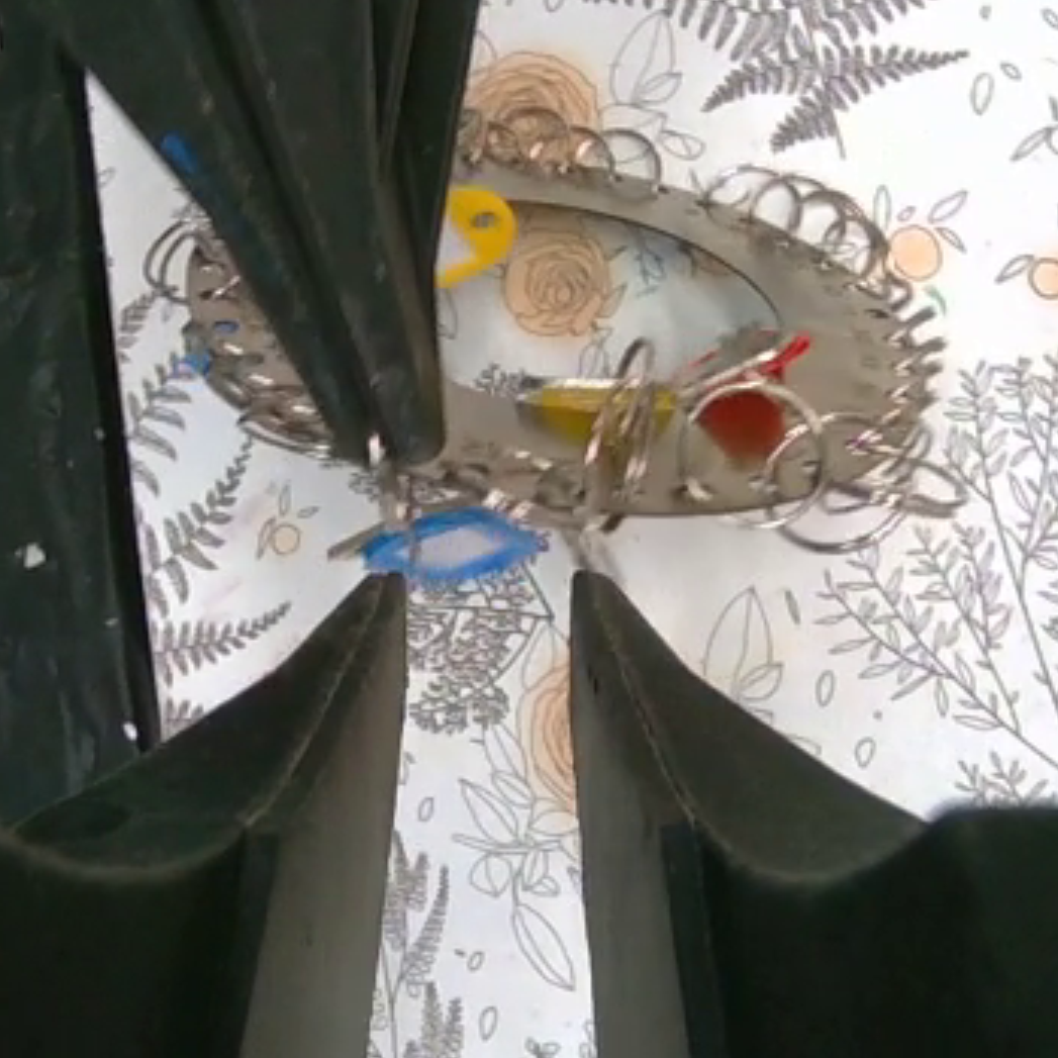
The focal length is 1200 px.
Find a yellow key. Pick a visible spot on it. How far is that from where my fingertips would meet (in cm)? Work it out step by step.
Where the fingertips would meet: pixel (484, 600), depth ≈ 14.9 cm
Yellow key: pixel (477, 213), depth ≈ 28.4 cm
Forward = object depth - fingertip depth = 28.4 - 14.9 = 13.5 cm
Right of the fingertips ≈ -0.3 cm
Down from the fingertips ≈ -7.5 cm
Straight-line distance = √(forward² + right² + down²) = √(13.5² + (-0.3)² + (-7.5)²) = 15.4 cm
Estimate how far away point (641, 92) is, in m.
0.290
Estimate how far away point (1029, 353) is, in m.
0.262
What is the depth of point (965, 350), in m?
0.265
